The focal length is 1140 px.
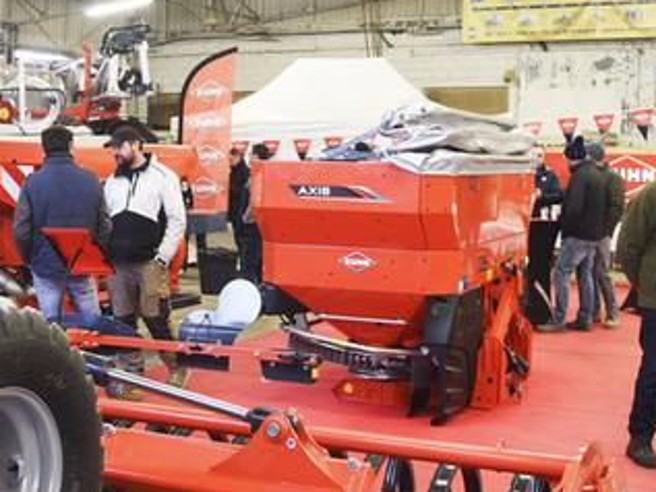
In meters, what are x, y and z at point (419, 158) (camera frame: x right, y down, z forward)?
(0.50, -0.49, 6.42)

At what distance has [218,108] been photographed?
11.3 metres

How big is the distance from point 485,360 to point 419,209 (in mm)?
1496

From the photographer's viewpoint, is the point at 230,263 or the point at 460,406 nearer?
the point at 460,406

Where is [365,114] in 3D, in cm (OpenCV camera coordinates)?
(57, -206, 1809)

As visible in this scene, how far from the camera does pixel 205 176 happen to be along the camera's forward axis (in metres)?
11.2

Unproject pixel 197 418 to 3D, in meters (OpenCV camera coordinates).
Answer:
(-0.43, 0.57, 3.78)

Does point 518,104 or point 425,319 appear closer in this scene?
point 425,319

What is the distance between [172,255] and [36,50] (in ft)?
66.5

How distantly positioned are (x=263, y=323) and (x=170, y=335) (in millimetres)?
2371

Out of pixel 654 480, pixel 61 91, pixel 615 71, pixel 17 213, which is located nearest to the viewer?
pixel 654 480

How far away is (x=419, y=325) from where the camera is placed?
6981mm

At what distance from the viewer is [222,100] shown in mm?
11299

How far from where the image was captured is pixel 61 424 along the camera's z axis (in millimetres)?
2880

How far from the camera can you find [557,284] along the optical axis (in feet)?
35.9

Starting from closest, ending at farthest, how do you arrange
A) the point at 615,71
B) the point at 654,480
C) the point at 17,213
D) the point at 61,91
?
the point at 654,480 → the point at 17,213 → the point at 61,91 → the point at 615,71

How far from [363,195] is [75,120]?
17.6 feet

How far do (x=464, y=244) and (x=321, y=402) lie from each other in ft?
5.31

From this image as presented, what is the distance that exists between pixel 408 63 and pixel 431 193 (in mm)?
20701

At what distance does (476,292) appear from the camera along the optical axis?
7105 millimetres

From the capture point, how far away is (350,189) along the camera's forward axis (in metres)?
6.47

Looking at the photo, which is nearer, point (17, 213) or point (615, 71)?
point (17, 213)

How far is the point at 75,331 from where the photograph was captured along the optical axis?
543 centimetres
